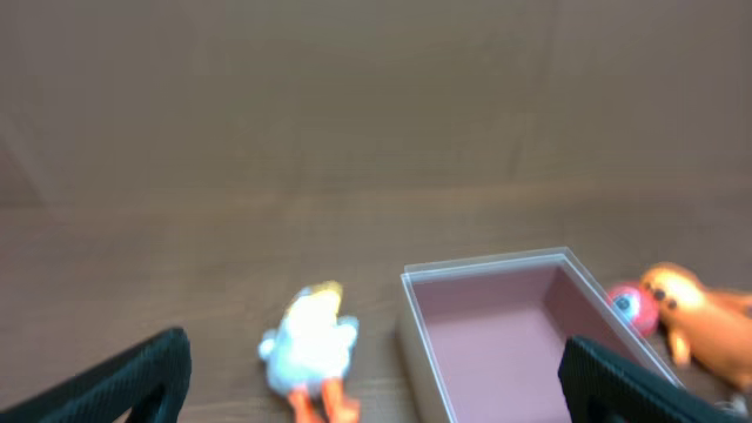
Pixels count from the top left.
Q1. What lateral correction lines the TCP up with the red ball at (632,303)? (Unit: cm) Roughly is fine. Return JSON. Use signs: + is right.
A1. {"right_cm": 28}

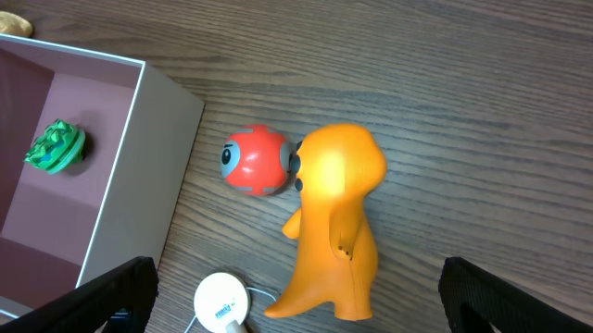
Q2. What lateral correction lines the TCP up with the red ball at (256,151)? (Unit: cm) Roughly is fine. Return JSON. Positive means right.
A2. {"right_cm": -3}

